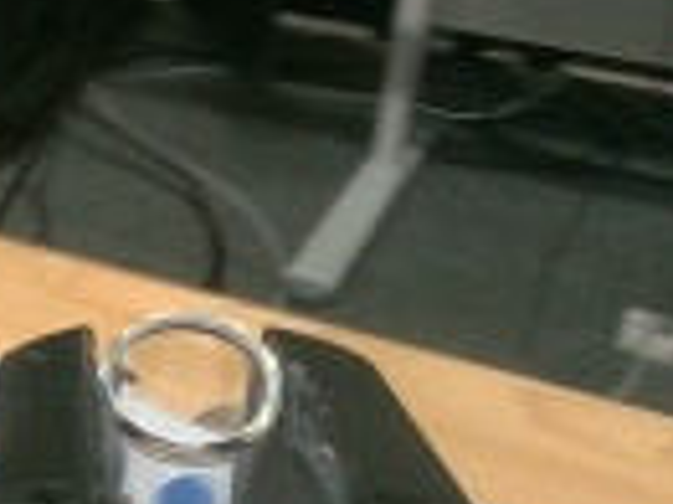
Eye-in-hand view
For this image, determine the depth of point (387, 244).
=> Roughly 1.67 m from the viewpoint.
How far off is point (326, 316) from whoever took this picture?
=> Roughly 1.51 m.
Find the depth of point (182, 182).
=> I'd estimate 1.78 m.
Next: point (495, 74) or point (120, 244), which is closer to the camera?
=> Point (120, 244) is nearer.
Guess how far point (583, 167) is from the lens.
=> Point (583, 167) sits about 1.92 m away.
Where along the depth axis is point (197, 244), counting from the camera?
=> 1.63 m, roughly.
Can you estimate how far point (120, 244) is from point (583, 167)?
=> roughly 0.76 m
